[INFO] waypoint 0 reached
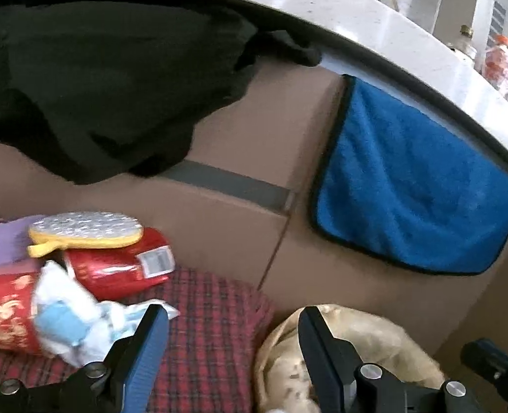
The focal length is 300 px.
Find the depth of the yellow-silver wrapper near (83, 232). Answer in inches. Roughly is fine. I'd estimate 8 inches.
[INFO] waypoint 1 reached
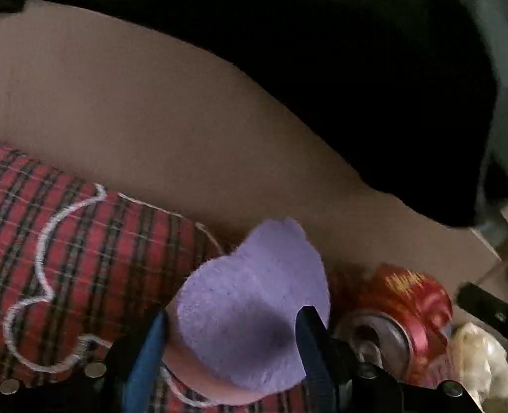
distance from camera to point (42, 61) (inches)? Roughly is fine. About 5 inches from the camera.
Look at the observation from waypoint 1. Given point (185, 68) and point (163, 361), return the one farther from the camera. Point (185, 68) is farther.
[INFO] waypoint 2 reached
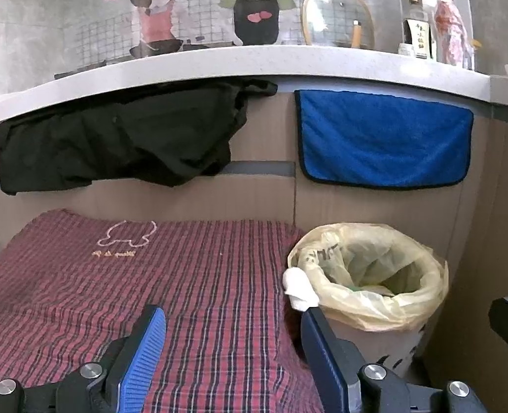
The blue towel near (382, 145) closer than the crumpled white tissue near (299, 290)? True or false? False.
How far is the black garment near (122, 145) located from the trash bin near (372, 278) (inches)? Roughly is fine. Somewhere around 21 inches.
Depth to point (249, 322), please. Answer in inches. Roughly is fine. 13 inches from the camera.
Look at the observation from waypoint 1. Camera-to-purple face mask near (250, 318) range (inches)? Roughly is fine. The camera is 5 inches from the purple face mask near (250, 318).
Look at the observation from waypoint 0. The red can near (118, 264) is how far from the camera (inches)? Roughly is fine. The red can near (118, 264) sits about 9 inches away.
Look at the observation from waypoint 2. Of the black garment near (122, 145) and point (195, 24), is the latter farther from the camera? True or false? True.
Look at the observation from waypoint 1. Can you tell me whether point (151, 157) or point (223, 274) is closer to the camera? Point (223, 274) is closer to the camera.
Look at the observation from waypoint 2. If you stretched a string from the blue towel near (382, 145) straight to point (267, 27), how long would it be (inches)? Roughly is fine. The distance is about 28 inches.
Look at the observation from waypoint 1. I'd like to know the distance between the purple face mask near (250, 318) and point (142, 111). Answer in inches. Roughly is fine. Approximately 4 inches.
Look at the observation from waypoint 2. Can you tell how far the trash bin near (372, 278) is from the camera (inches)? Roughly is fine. Around 21 inches.
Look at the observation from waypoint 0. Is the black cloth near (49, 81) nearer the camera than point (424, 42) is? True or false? True.
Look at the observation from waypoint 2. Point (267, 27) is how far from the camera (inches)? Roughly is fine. I'd say 38 inches.
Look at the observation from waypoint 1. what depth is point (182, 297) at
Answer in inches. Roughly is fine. The camera is 4 inches from point (182, 297).
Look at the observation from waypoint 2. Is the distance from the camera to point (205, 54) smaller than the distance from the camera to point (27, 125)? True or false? True.
